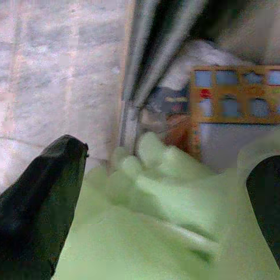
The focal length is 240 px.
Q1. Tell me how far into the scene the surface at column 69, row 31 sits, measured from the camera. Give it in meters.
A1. 0.700

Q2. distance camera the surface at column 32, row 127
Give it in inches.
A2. 26.5

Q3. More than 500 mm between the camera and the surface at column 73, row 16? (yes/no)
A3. Yes.

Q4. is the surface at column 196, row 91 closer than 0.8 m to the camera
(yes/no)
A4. Yes.

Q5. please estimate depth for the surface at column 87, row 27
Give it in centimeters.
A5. 70.7

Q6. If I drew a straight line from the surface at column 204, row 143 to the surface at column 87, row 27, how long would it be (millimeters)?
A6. 570

